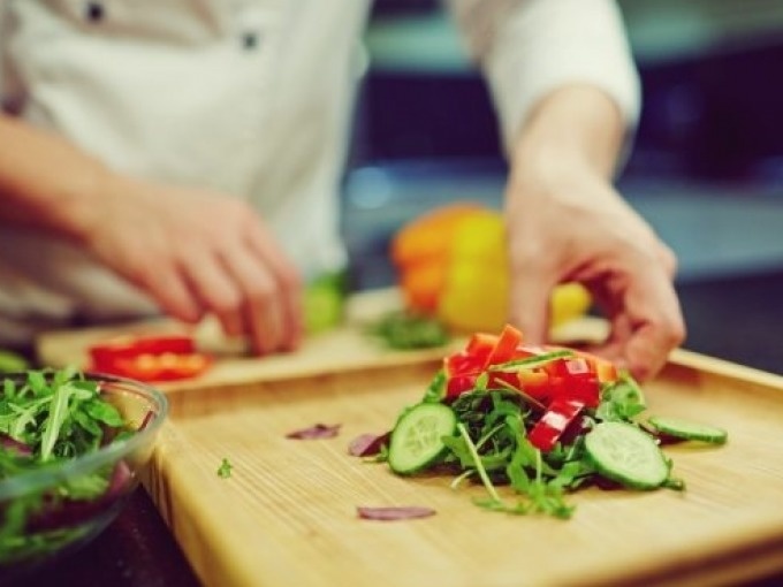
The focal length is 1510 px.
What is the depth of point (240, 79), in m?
1.066
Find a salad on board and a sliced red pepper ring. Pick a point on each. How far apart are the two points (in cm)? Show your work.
Salad on board: pixel (537, 425), depth ≈ 70.9 cm
Sliced red pepper ring: pixel (150, 357), depth ≈ 92.2 cm
Difference in the image plane ≈ 21.7 cm
Depth difference = 92.2 - 70.9 = 21.3 cm
Distance = sqrt(difference in the image plane^2 + depth difference^2) = sqrt(21.7^2 + 21.3^2) = 30.4 cm
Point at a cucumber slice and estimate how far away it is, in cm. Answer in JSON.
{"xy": [689, 429], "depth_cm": 76.0}
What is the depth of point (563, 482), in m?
0.688
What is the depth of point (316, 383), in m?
0.888
